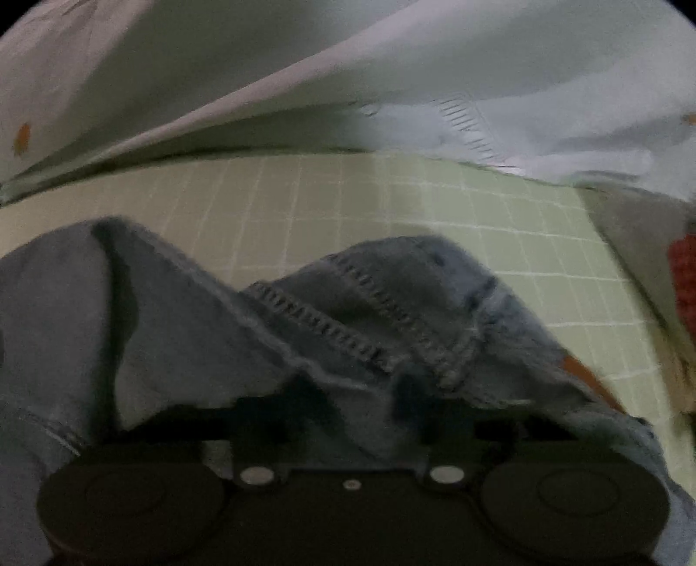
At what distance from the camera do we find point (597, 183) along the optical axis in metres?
0.304

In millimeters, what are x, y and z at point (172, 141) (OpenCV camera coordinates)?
(-190, -164, 268)

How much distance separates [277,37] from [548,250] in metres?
0.302

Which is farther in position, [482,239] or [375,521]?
[482,239]

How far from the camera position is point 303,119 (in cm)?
27.6

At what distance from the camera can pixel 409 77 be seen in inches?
9.42

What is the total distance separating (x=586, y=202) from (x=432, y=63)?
244 millimetres

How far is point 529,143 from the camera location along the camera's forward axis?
30.4cm

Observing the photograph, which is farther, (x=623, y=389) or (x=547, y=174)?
(x=547, y=174)

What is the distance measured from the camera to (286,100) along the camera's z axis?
0.247 m

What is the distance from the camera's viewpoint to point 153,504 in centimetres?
4.1

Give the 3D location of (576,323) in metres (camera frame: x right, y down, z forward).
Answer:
(0.182, 0.019, 0.224)

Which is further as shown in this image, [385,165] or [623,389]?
[385,165]

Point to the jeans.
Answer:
(370, 313)

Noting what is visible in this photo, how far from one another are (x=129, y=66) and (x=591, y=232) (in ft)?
1.587

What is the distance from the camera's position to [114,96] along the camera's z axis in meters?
0.193

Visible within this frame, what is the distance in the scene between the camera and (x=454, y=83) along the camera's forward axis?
0.806ft

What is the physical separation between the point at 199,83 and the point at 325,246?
0.190m
